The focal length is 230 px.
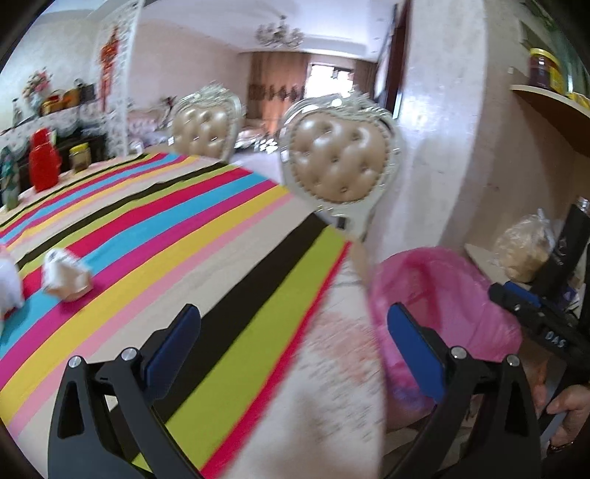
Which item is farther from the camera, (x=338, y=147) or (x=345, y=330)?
(x=338, y=147)

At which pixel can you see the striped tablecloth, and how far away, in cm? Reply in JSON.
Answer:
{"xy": [177, 236], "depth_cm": 32.1}

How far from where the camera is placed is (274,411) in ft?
0.465

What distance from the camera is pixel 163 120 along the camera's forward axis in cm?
273.4

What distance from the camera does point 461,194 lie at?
1.214 feet

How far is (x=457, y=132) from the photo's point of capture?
38.1 centimetres

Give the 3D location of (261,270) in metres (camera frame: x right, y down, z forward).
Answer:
(-0.042, 0.035, 0.285)

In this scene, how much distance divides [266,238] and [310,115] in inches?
30.69

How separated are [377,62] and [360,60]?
0.356 metres

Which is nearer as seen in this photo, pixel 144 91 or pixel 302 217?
pixel 302 217

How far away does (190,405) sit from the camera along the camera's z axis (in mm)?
131

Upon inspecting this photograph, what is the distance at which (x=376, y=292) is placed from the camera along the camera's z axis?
0.244 m

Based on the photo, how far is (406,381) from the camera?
0.555ft

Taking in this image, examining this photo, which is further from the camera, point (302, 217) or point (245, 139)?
point (245, 139)

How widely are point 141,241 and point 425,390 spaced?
1.231ft

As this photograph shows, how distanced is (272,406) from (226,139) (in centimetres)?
123.4

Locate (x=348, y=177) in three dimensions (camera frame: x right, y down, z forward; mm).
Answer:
(225, -273, 906)

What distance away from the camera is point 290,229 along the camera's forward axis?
1.246ft
